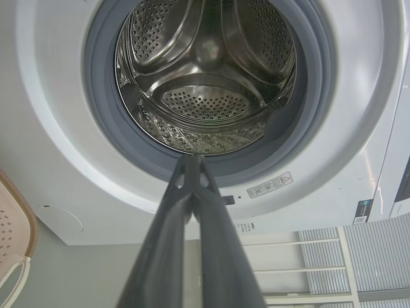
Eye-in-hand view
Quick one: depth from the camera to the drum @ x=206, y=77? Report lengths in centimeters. 65.3 centimeters
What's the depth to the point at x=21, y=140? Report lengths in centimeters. 34.1 centimeters
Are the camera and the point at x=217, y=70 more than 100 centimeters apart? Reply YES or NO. NO
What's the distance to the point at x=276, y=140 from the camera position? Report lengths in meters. 0.360 meters
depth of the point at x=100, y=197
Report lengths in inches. 16.2 inches
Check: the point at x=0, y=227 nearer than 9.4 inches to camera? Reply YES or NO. NO
